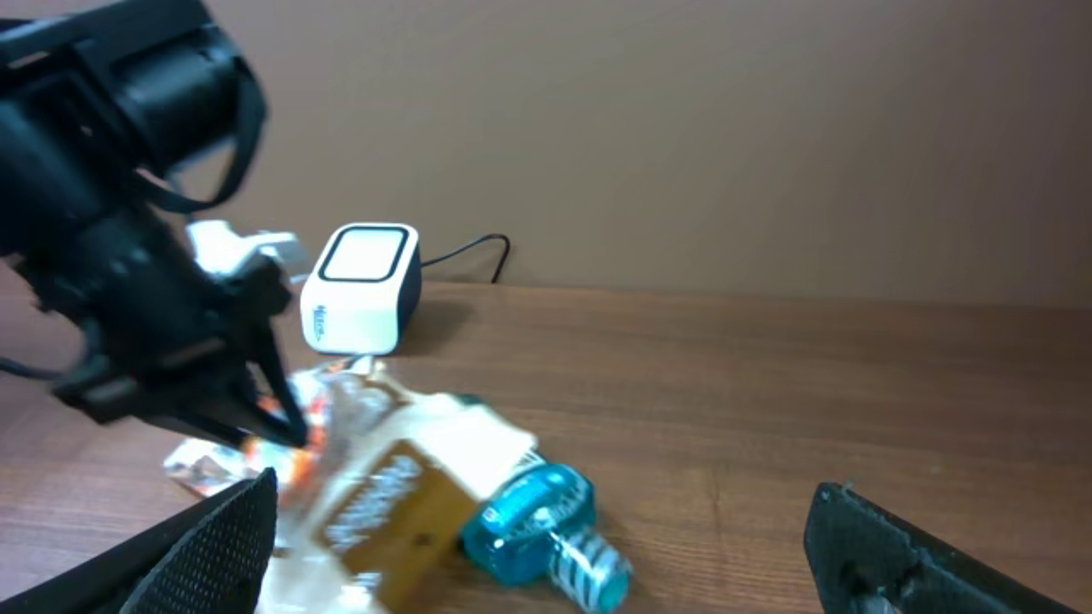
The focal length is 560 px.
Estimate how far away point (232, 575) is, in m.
0.083
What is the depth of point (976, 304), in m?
0.583
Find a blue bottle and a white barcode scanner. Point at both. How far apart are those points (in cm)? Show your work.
Blue bottle: pixel (533, 539), depth ≈ 26.1 cm
White barcode scanner: pixel (362, 289), depth ≈ 48.4 cm
Gap in the image plane ≈ 19.7 cm
Depth gap = 48.4 - 26.1 = 22.3 cm
Straight-line distance = √(gap in the image plane² + depth gap²) = √(19.7² + 22.3²) = 29.8 cm
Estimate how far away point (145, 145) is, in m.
0.220
